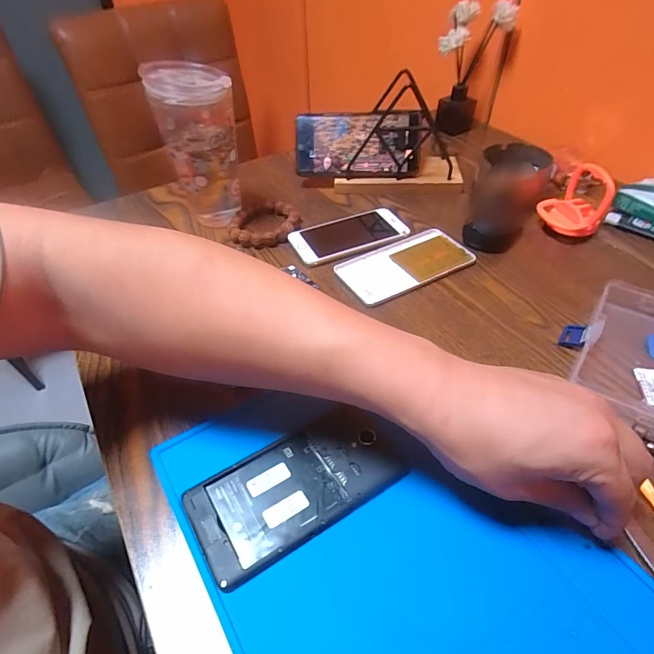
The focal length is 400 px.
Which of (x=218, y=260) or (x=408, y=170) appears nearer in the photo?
(x=218, y=260)

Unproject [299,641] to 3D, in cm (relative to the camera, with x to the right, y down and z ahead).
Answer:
(-1.6, 18.4, 21.5)

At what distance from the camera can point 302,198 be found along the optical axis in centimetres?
58.2

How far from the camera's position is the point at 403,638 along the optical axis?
21.7 centimetres

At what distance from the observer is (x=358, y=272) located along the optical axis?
0.464m

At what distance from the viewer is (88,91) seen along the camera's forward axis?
3.136 feet

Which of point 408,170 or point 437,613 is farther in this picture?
point 408,170

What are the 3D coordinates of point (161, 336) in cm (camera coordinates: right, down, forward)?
(-9.9, 0.7, 24.0)

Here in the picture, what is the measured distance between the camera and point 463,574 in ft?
0.774

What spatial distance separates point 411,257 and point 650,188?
0.298 metres

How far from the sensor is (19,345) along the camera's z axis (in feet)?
0.801

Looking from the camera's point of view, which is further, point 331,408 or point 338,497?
point 331,408

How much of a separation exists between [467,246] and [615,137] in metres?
0.304

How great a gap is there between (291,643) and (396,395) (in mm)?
157

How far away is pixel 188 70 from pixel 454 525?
49.7 cm

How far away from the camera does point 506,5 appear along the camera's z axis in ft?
2.021

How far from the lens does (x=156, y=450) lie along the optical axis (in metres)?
0.298

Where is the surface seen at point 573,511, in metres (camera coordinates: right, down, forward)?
(0.147, 0.111, 0.232)

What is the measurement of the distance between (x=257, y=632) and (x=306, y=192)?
51.9 cm

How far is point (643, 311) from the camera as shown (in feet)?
1.308

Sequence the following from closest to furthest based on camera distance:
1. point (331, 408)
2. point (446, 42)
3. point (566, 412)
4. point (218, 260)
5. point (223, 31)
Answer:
1. point (566, 412)
2. point (218, 260)
3. point (331, 408)
4. point (446, 42)
5. point (223, 31)

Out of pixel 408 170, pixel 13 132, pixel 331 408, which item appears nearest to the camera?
pixel 331 408
